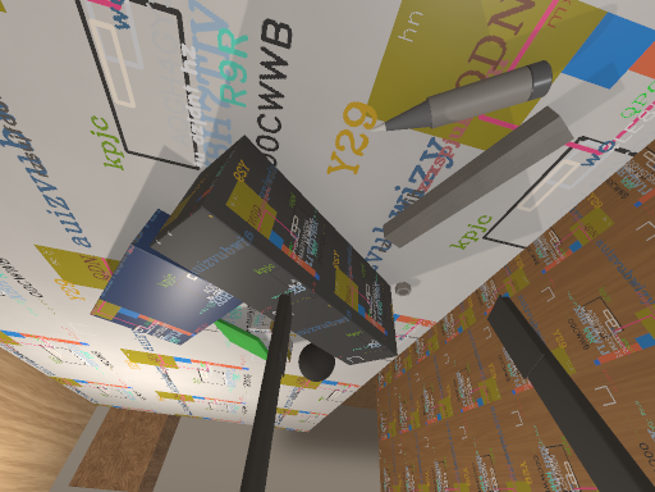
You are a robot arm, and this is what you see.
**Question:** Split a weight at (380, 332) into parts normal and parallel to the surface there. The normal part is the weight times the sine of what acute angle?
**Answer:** 1 deg

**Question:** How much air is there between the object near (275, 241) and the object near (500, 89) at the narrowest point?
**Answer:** 8 centimeters

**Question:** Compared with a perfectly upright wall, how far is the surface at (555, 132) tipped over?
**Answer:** 90 deg

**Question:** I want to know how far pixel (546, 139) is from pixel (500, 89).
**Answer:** 5 centimeters

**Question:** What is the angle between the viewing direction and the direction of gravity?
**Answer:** 47 deg

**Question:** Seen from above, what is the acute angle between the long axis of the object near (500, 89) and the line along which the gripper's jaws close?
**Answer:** 20 deg

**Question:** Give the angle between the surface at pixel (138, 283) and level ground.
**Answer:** 0 deg

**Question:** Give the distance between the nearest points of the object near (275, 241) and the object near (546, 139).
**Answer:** 4 centimeters

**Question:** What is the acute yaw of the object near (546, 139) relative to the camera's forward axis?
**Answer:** 35 deg

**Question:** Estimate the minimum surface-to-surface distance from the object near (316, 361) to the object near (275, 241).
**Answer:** 12 centimeters

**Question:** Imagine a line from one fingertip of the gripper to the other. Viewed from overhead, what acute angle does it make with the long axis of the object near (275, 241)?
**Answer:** 52 deg

